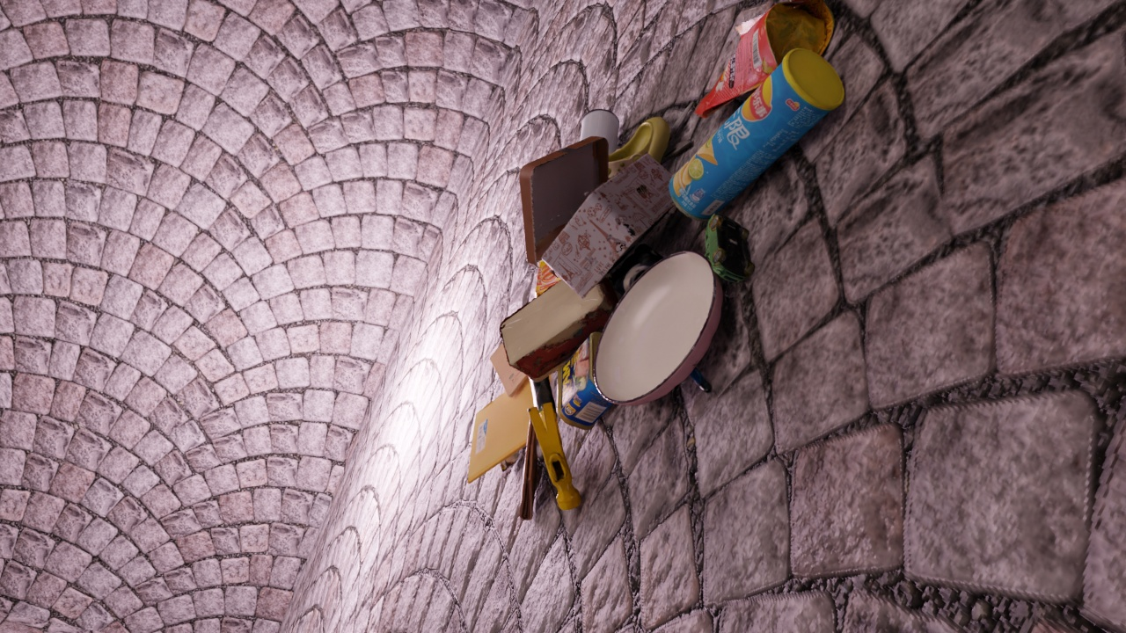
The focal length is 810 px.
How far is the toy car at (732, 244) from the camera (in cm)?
84.9
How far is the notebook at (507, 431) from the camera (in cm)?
130.0
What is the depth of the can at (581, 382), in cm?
104.8
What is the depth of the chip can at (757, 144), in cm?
85.5
